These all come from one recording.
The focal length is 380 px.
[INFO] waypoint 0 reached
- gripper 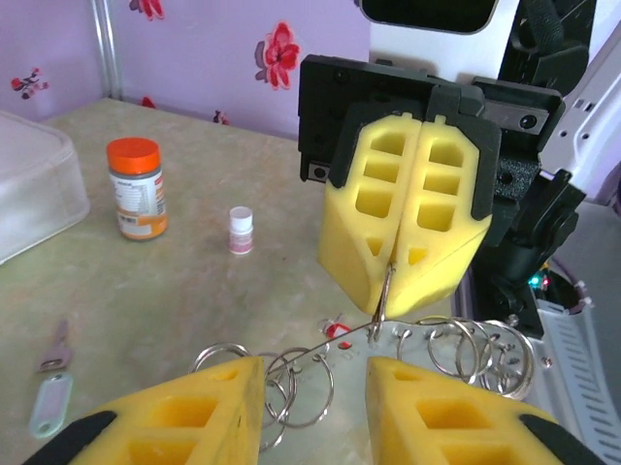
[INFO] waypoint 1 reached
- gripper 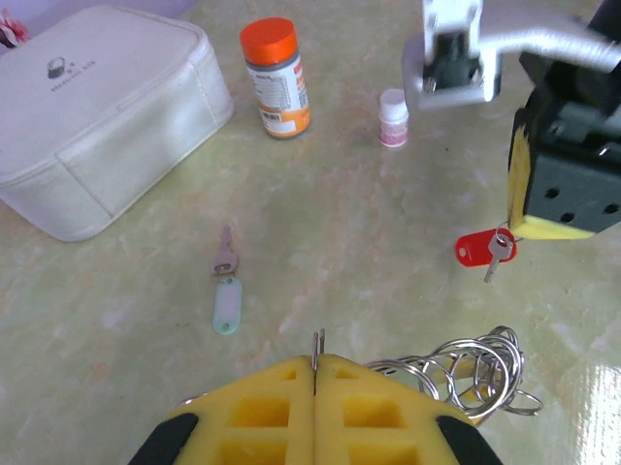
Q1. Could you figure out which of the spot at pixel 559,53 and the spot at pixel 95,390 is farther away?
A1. That's the spot at pixel 95,390.

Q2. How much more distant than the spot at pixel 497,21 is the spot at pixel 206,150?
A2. Approximately 27.6 centimeters.

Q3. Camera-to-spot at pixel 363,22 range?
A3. I'd estimate 54.7 centimeters.

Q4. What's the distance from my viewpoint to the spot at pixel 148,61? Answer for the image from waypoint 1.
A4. Close to 38.1 centimeters.

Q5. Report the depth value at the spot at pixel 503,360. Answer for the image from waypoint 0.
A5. Looks like 37.0 centimeters.

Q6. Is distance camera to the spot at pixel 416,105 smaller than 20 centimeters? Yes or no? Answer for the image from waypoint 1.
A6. Yes

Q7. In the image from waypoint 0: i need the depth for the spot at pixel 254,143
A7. Roughly 71.0 centimeters from the viewpoint.

